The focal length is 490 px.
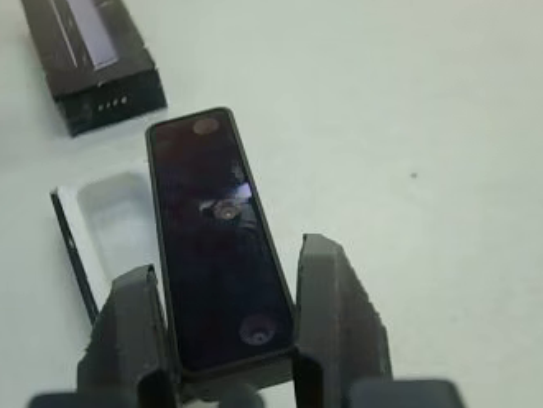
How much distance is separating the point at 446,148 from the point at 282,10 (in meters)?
0.14

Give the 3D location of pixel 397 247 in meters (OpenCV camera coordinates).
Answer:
(0.054, 0.019, 0.212)

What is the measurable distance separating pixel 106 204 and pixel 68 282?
0.04 metres

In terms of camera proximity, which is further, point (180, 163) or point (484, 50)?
point (484, 50)

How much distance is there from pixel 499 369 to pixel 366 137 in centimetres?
12.8

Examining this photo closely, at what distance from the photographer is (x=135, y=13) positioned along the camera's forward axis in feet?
1.07

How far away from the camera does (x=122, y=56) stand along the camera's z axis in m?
0.26

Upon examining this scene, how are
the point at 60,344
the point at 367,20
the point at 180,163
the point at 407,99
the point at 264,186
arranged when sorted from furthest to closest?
the point at 367,20 > the point at 407,99 > the point at 264,186 > the point at 60,344 > the point at 180,163

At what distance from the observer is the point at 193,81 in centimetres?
28.3

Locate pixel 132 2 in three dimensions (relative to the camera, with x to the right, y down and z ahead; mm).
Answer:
(-90, -128, 333)

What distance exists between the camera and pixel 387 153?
0.812ft

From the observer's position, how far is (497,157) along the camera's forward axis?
247mm

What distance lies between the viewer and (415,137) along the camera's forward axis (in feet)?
0.84

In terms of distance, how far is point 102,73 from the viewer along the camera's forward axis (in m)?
0.25

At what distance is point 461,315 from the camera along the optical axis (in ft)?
0.63

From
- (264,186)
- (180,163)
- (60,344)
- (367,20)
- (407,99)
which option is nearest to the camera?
(180,163)

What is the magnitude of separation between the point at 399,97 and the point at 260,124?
0.249 ft

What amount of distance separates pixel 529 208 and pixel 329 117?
0.343 feet

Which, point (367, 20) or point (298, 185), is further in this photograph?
point (367, 20)

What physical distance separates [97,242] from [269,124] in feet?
0.35

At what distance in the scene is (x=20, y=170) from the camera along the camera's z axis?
0.794 ft

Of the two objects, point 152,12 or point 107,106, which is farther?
point 152,12

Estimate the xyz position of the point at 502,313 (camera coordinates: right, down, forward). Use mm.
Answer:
(91, 43, 192)
